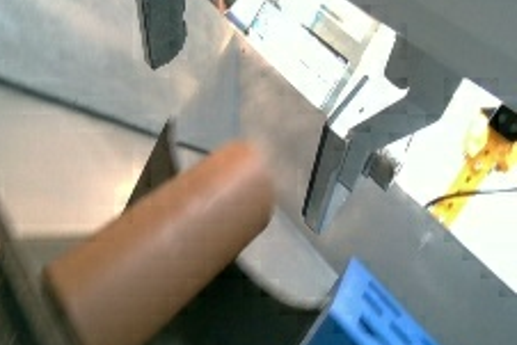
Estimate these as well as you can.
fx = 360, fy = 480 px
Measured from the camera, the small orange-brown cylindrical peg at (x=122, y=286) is 12.8 cm away.
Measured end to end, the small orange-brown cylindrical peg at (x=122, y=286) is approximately 10.0 cm.
